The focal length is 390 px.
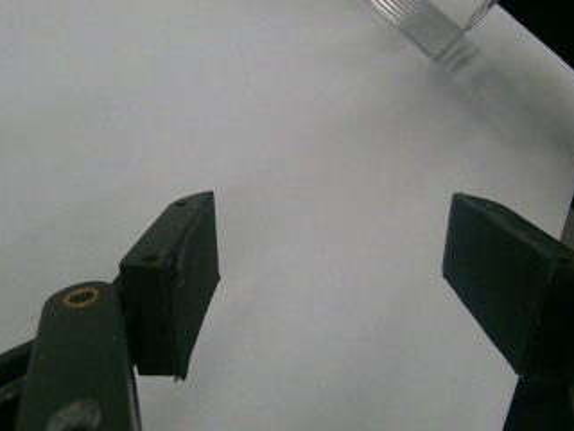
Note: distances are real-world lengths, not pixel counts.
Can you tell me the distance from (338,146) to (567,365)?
0.187 meters

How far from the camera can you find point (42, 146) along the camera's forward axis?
0.564 feet

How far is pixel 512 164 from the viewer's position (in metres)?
0.316

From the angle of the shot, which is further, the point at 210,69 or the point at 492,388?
the point at 210,69

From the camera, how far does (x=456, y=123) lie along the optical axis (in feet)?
1.029

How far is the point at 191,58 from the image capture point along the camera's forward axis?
0.761ft

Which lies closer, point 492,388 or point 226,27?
point 492,388

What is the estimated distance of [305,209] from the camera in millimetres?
212

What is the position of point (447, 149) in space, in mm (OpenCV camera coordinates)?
(121, -49, 291)

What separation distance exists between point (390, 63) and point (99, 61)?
21.8 cm

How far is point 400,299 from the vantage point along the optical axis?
0.208 meters

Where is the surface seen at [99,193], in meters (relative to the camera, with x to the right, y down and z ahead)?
(-0.082, -0.010, 0.171)

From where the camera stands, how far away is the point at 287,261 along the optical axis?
19.2cm

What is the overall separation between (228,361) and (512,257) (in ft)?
0.383

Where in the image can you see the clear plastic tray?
[427, 20]

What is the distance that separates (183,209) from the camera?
9.3 centimetres

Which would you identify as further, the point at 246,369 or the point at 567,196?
the point at 567,196

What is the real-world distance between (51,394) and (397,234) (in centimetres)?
20.4
